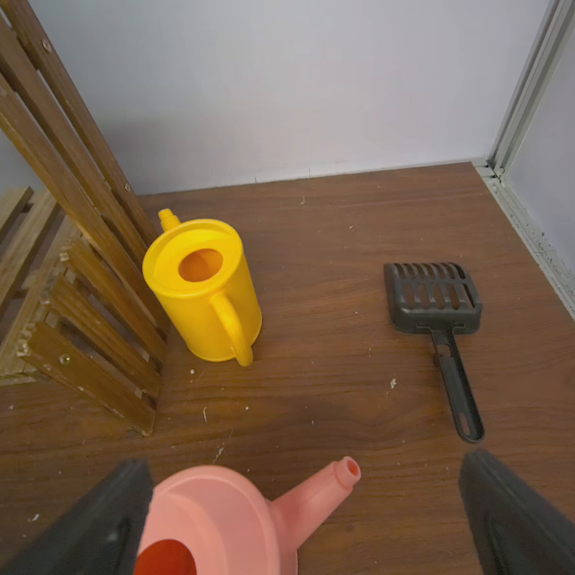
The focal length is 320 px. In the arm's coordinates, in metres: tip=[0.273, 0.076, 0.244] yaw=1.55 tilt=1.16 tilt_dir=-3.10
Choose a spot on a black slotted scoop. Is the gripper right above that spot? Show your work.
Black slotted scoop: at (434, 304)
Going straight down, the gripper lands at: (335, 540)
Error right in the image ≈ 0.123 m
Error up in the image ≈ 0.192 m
Image right, in the arm's axes = (cos(yaw), sin(yaw)) = (cos(1.55), sin(1.55)) = (0.021, 1.000)
Image up, in the arm's axes = (-sin(yaw), cos(yaw)) = (-1.000, 0.021)
Move = error right * image right + error up * image up = 0.123 * (0.021, 1.000) + 0.192 * (-1.000, 0.021) = (-0.189, 0.127) m
New position = tip + move = (0.273, 0.076) + (-0.189, 0.127) = (0.084, 0.203) m
Length of the move = sqrt((-0.189)^2 + 0.127^2) = 0.228 m
Lined up (within 0.02 m)? 0.228 >= 0.02, so no
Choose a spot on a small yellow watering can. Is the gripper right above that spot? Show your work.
Small yellow watering can: at (195, 264)
Going straight down, the gripper lands at: (335, 540)
Error right in the image ≈ -0.118 m
Error up in the image ≈ 0.199 m
Image right, in the arm's axes = (cos(yaw), sin(yaw)) = (cos(1.55), sin(1.55)) = (0.021, 1.000)
Image up, in the arm's axes = (-sin(yaw), cos(yaw)) = (-1.000, 0.021)
Move = error right * image right + error up * image up = -0.118 * (0.021, 1.000) + 0.199 * (-1.000, 0.021) = (-0.201, -0.114) m
New position = tip + move = (0.273, 0.076) + (-0.201, -0.114) = (0.072, -0.038) m
Length of the move = sqrt((-0.201)^2 + (-0.114)^2) = 0.231 m
Lined up (within 0.02 m)? 0.231 >= 0.02, so no
